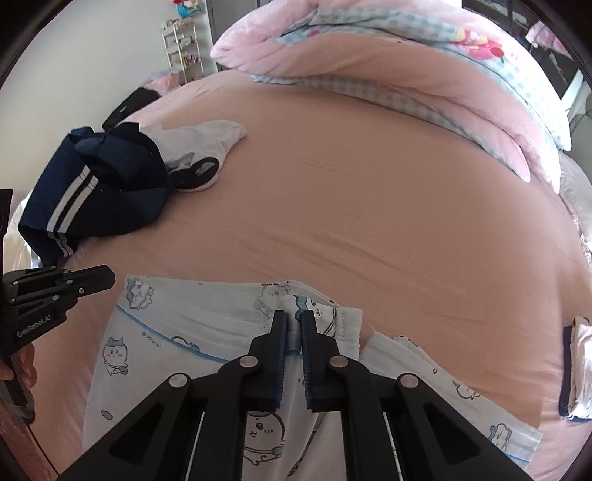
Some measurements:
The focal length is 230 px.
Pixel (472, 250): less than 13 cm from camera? No.
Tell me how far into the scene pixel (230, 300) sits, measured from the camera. Around 0.170 m.
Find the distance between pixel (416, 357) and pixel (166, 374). Around 0.173 m.
